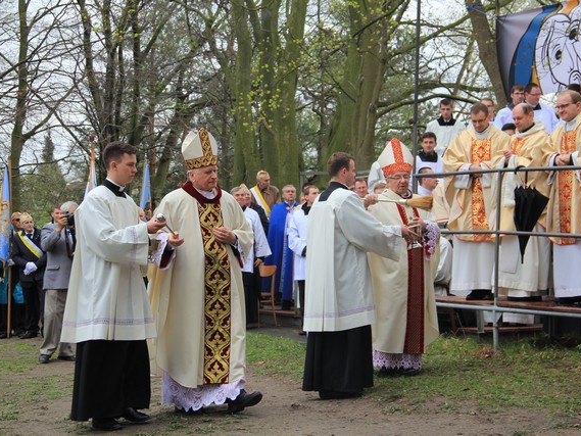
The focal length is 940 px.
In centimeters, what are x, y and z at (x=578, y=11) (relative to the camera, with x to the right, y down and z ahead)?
(364, -261, 1194)

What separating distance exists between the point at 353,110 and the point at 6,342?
1054 centimetres

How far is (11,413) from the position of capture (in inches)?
331

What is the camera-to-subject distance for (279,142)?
68.8 ft

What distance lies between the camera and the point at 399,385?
8915 millimetres

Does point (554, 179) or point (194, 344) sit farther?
point (554, 179)

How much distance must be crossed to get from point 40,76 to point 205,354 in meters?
11.6

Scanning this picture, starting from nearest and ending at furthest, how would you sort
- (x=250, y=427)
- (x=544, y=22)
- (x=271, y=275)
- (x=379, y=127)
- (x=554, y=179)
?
(x=250, y=427) < (x=554, y=179) < (x=544, y=22) < (x=271, y=275) < (x=379, y=127)

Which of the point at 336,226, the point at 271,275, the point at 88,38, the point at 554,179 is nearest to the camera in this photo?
the point at 336,226

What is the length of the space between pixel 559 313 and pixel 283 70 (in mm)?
12283

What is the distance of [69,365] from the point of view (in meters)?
12.1

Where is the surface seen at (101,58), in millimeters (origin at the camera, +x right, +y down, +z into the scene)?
(-4672, -3940, 23260)

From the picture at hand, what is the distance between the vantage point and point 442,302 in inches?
432

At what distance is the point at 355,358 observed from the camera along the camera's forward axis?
8.51m

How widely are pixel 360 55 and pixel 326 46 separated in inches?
67.5

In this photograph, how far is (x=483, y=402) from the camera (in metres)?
7.92

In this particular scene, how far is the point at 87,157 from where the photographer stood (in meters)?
27.2

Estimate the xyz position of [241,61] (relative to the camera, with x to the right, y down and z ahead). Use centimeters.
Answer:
(-113, -362, 2179)

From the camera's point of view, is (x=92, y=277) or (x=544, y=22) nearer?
(x=92, y=277)

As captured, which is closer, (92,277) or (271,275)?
(92,277)

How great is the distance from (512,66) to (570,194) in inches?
139

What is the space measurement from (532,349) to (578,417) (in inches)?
118

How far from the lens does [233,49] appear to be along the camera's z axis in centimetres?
2522
